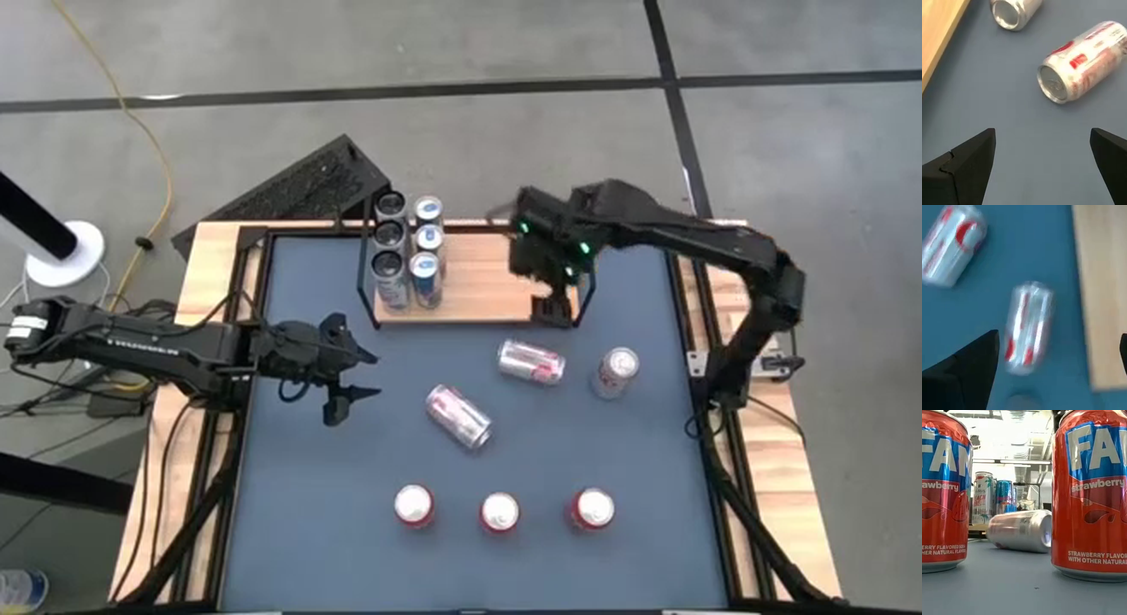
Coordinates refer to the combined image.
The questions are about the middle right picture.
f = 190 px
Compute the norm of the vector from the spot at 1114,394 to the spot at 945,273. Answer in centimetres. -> 31.3 centimetres
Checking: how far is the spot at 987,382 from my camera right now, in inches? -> 3.5 inches
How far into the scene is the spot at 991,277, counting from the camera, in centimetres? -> 32.9 centimetres
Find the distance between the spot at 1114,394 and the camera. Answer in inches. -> 11.5 inches
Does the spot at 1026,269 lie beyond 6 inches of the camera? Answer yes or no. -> Yes
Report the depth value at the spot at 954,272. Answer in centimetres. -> 29.2 centimetres
